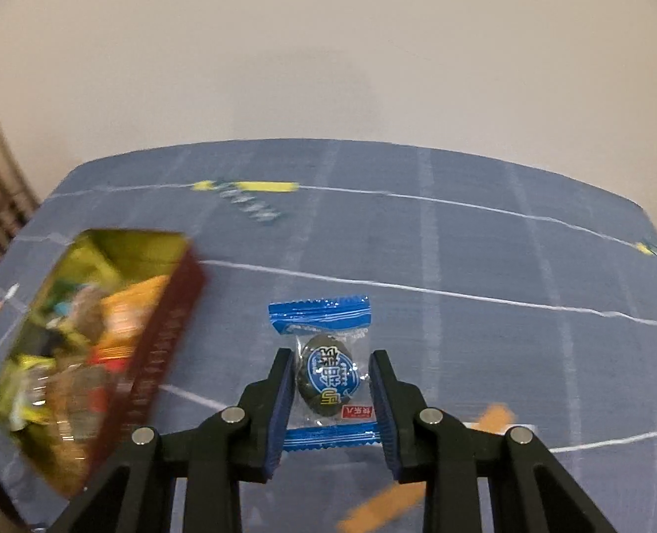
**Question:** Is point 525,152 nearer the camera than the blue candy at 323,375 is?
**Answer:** no

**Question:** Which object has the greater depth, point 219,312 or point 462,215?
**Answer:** The more distant is point 462,215.

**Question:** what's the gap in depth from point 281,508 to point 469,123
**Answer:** Point 469,123 is 20.3 centimeters farther back.

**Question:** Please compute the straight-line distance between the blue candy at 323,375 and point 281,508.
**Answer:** Approximately 11.8 centimeters.

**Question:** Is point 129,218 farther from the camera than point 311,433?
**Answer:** yes

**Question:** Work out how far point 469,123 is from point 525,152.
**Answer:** roughly 9.4 centimeters

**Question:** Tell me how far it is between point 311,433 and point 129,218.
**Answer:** roughly 37.9 centimeters

